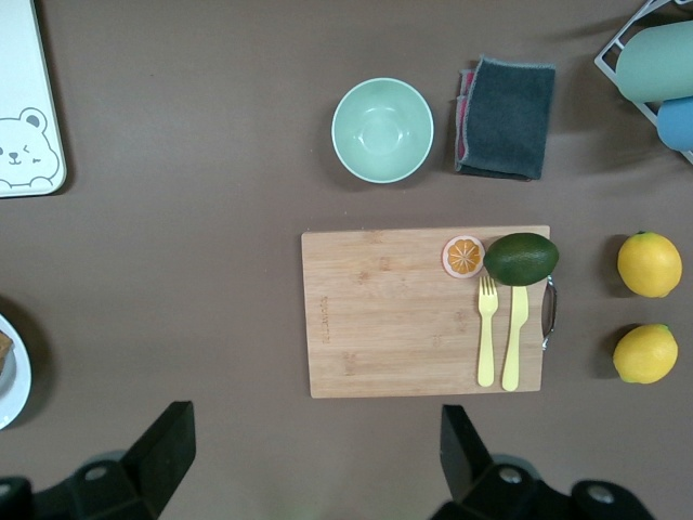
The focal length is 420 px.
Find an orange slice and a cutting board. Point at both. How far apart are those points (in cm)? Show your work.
Orange slice: pixel (462, 254), depth: about 55.2 cm
Cutting board: pixel (393, 327), depth: about 57.8 cm
Difference in the image plane: about 13.4 cm
Depth difference = 57.8 - 55.2 = 2.6 cm
Distance = sqrt(difference in the image plane^2 + depth difference^2) = sqrt(13.4^2 + 2.6^2) = 13.6 cm
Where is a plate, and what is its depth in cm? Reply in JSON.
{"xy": [15, 378], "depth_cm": 59.0}
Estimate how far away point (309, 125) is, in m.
0.542
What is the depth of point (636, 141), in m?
0.539
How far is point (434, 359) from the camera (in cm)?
58.6
